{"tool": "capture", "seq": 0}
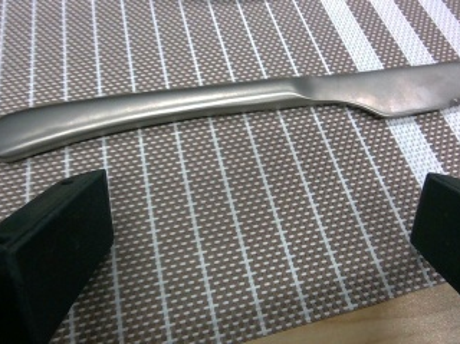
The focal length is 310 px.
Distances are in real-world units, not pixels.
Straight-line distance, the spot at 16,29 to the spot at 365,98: 6 inches.
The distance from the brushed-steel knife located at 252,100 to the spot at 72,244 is 3 inches.
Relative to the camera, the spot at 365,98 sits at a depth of 4 inches.
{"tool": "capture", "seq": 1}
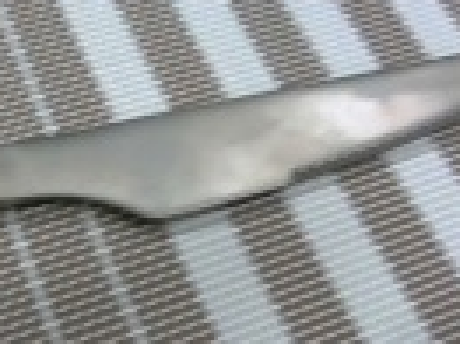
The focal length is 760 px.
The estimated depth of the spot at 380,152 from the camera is 6 inches.
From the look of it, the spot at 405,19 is 7 inches from the camera.
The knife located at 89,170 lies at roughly 5 inches from the camera.
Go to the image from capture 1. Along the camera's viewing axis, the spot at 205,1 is 6 inches out.
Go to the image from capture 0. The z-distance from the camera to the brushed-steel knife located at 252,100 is 4 inches.
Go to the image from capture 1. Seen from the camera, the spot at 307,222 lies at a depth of 5 inches.
